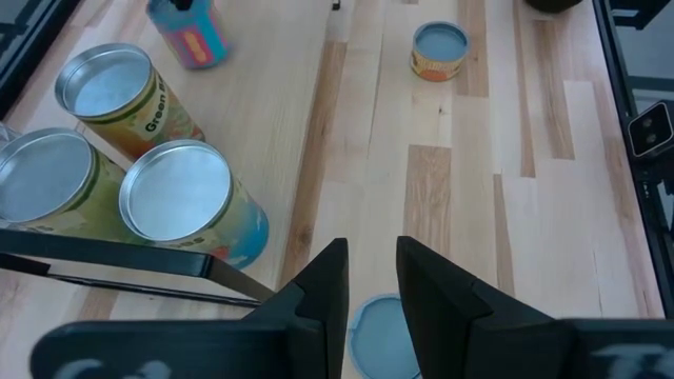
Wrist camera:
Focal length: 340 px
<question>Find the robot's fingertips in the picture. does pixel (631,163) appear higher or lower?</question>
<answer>higher</answer>
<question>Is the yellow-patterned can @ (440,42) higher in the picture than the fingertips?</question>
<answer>yes</answer>
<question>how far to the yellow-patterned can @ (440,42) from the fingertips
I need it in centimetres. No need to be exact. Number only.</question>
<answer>37</answer>
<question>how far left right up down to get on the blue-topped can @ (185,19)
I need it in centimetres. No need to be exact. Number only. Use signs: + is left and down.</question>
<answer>[+16, -10]</answer>
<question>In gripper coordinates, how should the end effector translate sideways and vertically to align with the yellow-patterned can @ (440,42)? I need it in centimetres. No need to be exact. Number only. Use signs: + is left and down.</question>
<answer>[-11, -9]</answer>
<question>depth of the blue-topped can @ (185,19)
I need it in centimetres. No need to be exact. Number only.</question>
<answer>32</answer>
